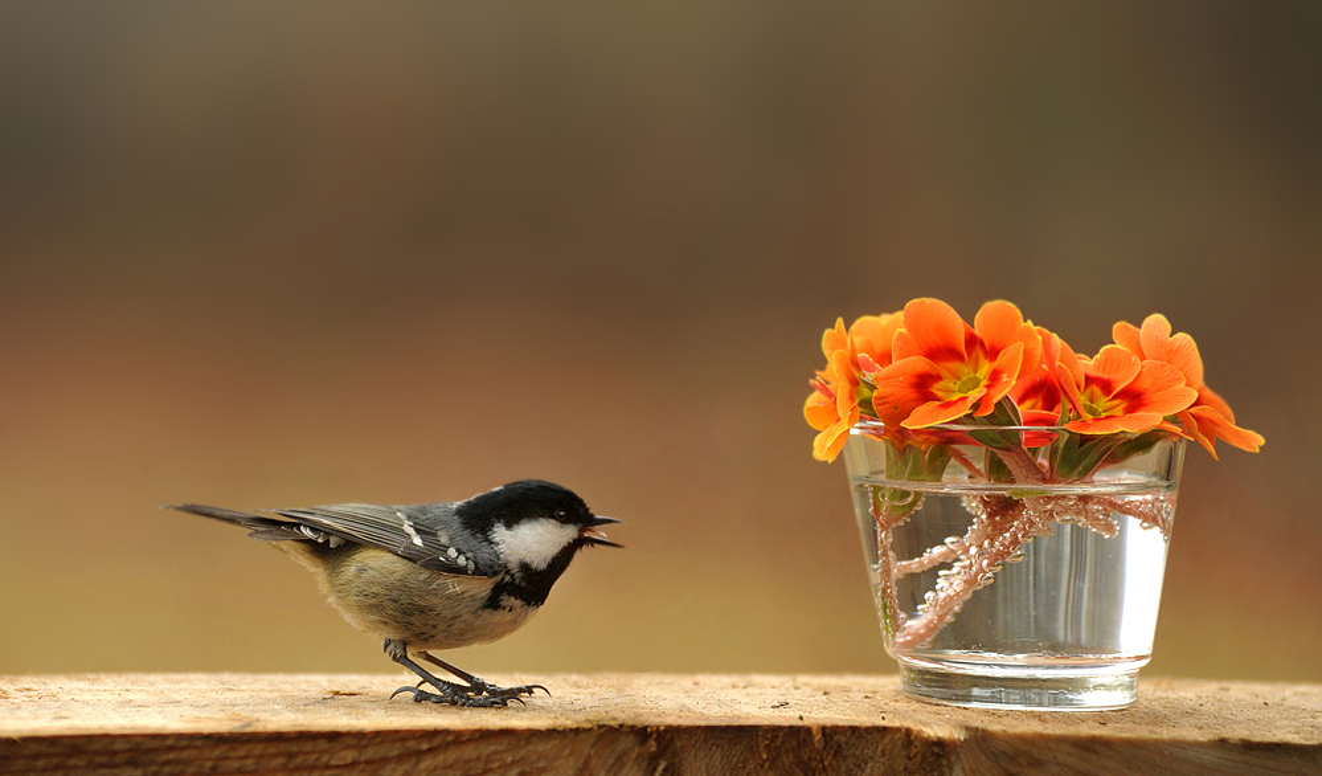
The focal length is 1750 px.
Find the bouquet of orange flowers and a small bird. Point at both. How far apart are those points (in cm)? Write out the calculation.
Bouquet of orange flowers: at (1010, 429), depth: about 38.8 cm
Small bird: at (434, 571), depth: about 41.4 cm
Difference in the image plane: about 13.6 cm
Depth difference = 41.4 - 38.8 = 2.6 cm
Distance = sqrt(difference in the image plane^2 + depth difference^2) = sqrt(13.6^2 + 2.6^2) = 13.8 cm
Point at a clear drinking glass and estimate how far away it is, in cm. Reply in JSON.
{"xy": [1014, 563], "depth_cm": 39.4}
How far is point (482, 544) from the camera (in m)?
0.42
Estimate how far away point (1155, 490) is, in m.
0.40
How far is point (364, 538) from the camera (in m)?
0.42
